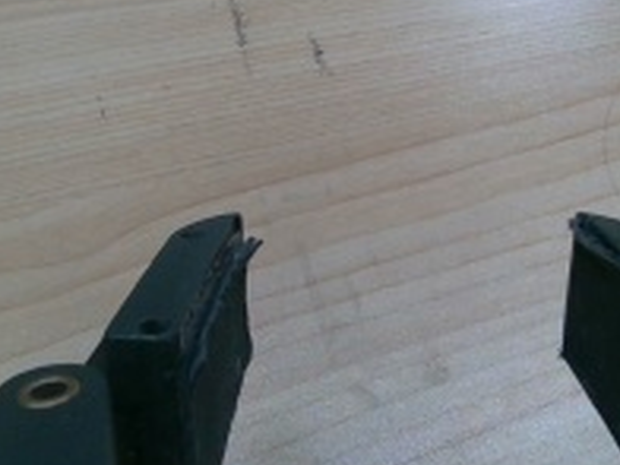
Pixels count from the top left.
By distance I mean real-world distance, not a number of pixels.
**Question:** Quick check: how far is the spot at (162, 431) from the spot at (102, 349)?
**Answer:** 0.011 m.

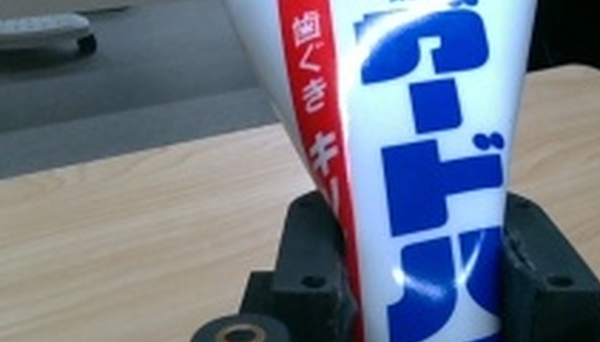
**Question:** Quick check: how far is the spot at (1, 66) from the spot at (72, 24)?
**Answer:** 0.213 m.

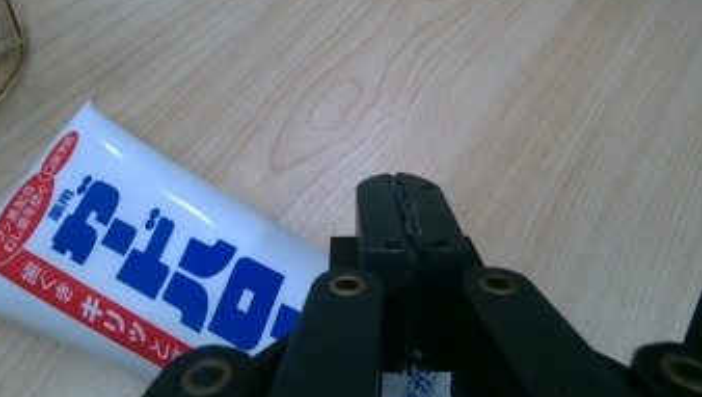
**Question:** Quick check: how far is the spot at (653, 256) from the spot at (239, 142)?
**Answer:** 0.140 m.

